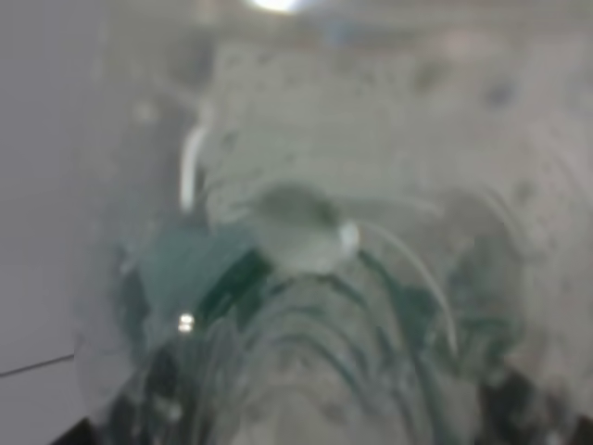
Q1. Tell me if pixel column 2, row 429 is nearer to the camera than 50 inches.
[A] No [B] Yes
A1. B

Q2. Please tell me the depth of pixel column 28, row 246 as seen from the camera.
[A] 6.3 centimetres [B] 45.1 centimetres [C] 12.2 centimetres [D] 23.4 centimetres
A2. B

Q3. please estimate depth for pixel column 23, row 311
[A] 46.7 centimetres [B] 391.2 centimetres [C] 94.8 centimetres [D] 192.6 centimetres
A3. A

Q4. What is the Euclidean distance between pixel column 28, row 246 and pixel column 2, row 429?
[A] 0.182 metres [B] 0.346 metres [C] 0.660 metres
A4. A

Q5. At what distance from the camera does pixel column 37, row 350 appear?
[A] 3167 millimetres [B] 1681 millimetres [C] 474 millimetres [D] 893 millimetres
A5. C

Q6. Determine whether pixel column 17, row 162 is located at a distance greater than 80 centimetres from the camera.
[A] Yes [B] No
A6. B

